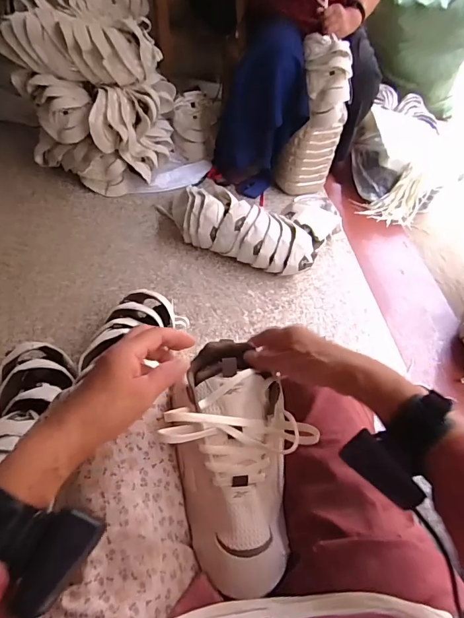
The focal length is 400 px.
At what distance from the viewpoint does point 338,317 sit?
3.539 ft

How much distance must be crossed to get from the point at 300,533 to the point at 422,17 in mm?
2052

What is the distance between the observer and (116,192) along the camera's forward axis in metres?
1.315

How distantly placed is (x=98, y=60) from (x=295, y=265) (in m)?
0.801

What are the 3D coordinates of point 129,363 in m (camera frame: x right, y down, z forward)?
(-0.088, 0.047, 0.342)

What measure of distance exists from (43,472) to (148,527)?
4.92 inches

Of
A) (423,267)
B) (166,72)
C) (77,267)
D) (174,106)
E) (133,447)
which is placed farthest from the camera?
(166,72)

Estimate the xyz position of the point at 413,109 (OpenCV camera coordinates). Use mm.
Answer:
(815, -895, 1785)

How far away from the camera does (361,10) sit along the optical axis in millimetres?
1205

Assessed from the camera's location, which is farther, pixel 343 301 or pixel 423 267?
pixel 423 267

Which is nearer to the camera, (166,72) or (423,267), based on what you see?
(423,267)

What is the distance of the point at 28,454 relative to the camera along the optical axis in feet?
0.933

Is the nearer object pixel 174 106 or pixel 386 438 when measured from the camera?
pixel 386 438

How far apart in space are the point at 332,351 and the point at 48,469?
256 mm

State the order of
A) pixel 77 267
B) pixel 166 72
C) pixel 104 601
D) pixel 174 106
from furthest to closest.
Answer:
pixel 166 72
pixel 174 106
pixel 77 267
pixel 104 601

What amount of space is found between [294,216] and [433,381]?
22.75 inches

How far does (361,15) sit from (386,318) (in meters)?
0.927

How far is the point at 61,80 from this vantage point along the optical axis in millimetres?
1156

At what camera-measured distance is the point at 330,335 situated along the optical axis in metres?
1.048

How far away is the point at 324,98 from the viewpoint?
113.1cm

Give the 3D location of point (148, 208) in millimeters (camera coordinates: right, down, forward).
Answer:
(-273, -329, 1296)

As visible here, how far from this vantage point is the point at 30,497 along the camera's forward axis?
0.277 m

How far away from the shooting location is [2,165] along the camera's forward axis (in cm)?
135.3
